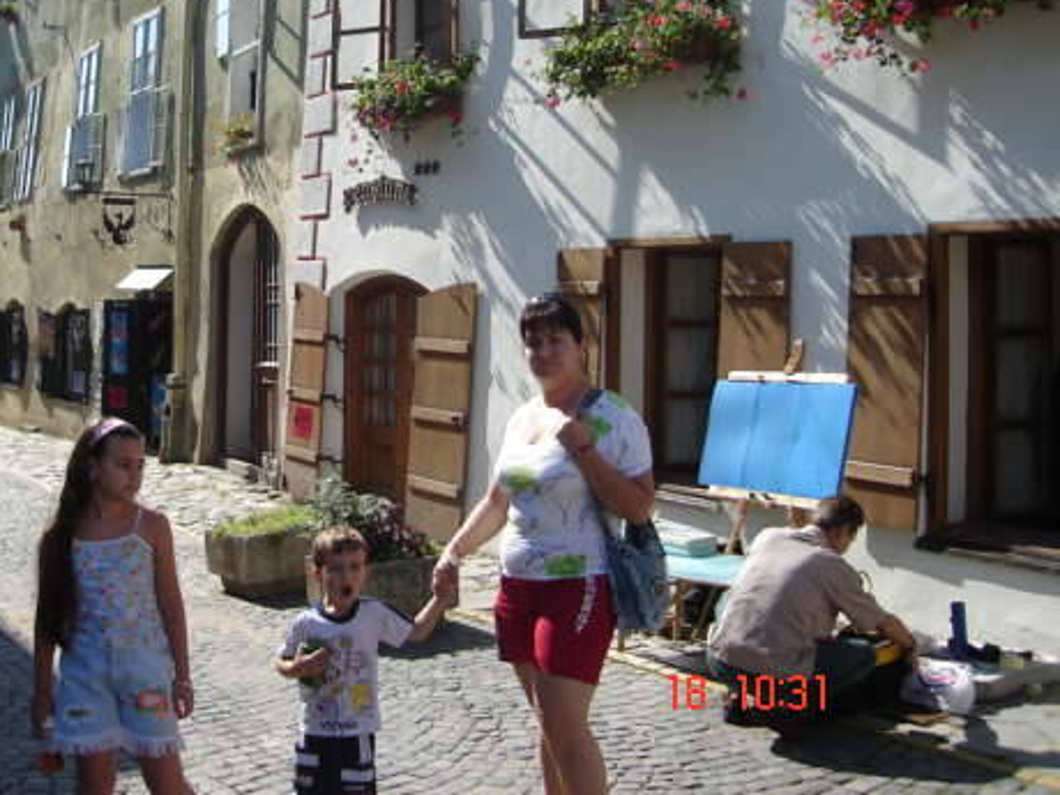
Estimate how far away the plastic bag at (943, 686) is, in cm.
574.6
